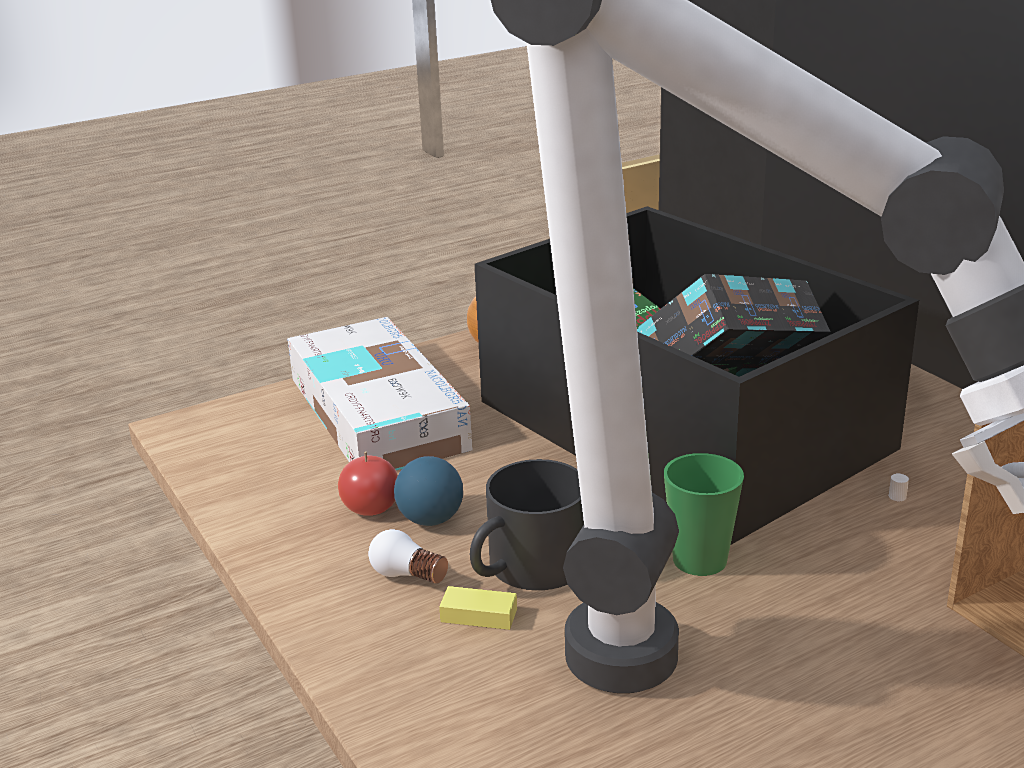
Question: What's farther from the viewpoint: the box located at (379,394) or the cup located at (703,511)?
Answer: the box

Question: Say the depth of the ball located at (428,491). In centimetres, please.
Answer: 118cm

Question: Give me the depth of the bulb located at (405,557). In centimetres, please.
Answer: 112cm

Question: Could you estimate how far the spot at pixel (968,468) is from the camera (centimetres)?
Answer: 80cm

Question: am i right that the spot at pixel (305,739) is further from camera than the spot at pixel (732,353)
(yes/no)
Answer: yes

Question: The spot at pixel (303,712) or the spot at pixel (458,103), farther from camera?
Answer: the spot at pixel (458,103)

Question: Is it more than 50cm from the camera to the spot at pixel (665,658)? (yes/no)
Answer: yes

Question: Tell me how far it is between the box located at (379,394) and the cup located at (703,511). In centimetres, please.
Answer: 41cm

